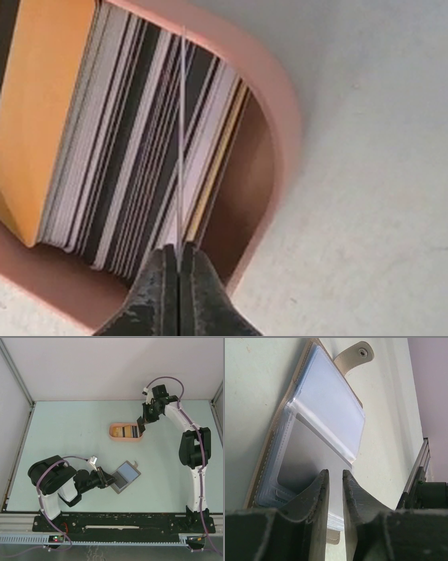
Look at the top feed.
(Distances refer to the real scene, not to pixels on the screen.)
**Question:** Kindly provide the distance between the point at (348, 179) and the point at (94, 50).
**Answer:** ~8.9 cm

**Question:** Find the depth of the point at (327, 317).
**Answer:** ~23.8 cm

**Question:** Given 40 cm, is the point at (26, 174) nearer the camera than that? Yes or no?
**Answer:** yes

**Question:** Estimate the camera's range to the point at (148, 203).
**Answer:** ~20.7 cm

**Question:** Work out how far the point at (392, 126) is from the camera's viewpoint.
**Answer:** ~21.5 cm

**Question:** i need the depth for the point at (348, 179)
**Answer:** ~22.3 cm

**Question:** What's the distance from my viewpoint to the point at (446, 66)?
**Answer:** ~20.6 cm

**Question:** I want to know how far the point at (94, 50) is from the camera.
**Answer:** ~19.9 cm

